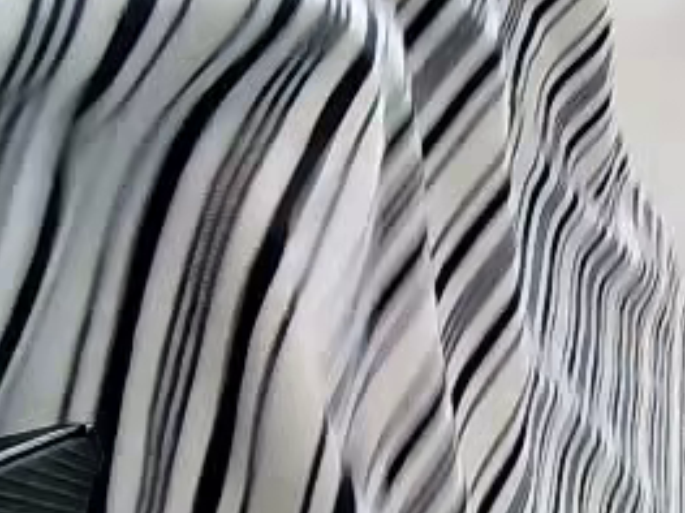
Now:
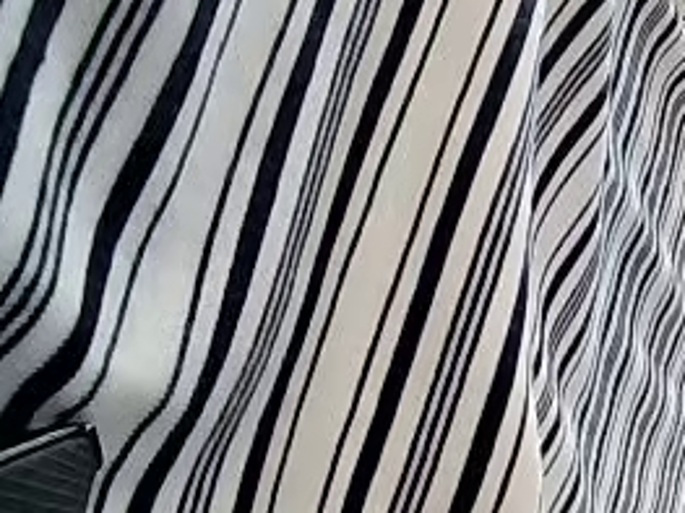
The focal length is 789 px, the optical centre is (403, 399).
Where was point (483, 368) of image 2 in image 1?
out of view
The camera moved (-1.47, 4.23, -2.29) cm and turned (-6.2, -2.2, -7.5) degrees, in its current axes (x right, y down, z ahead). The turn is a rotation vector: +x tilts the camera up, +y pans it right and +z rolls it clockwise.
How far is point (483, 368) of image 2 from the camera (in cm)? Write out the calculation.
In image 1: out of view, so can't triangulate
Depth by eye ≈ 15.4 cm
